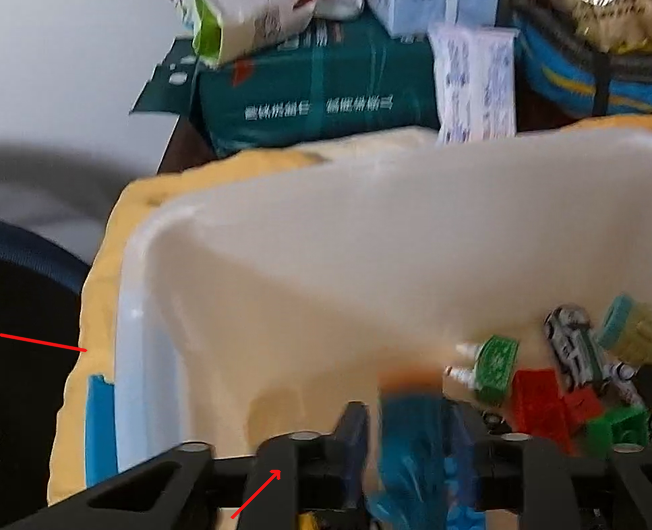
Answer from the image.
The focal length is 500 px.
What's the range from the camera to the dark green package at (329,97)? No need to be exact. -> ~43 cm.
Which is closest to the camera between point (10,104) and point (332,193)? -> Point (332,193).
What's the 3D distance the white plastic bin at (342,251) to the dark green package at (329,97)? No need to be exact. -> ~25 cm.
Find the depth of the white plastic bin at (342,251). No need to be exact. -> ~22 cm.
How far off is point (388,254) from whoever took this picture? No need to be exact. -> ~23 cm.
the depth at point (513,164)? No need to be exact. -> ~21 cm.
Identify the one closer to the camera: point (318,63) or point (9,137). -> Point (318,63).
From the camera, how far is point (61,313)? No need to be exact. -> ~59 cm.
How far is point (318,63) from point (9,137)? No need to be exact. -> ~55 cm.
